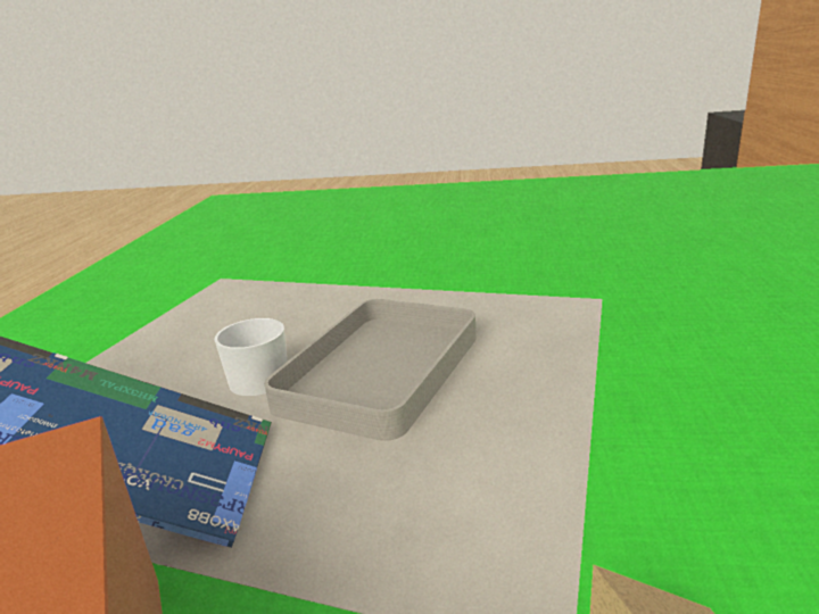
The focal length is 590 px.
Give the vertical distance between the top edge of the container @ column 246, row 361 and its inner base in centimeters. 2.7cm
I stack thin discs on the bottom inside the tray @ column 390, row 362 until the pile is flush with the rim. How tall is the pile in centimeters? 1.4cm
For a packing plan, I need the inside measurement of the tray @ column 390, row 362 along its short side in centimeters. 7.4cm
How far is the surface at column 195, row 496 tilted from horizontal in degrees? 27°
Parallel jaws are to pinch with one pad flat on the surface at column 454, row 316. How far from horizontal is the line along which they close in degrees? 0°
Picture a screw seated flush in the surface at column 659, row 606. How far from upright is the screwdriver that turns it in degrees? 40°
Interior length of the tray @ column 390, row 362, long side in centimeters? 11.3cm
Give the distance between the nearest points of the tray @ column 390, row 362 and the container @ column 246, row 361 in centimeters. 0.5cm
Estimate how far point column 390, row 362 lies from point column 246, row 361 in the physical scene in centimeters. 7.9cm
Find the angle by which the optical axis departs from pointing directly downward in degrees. 66°
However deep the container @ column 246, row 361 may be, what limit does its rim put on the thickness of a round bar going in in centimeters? 3.4cm
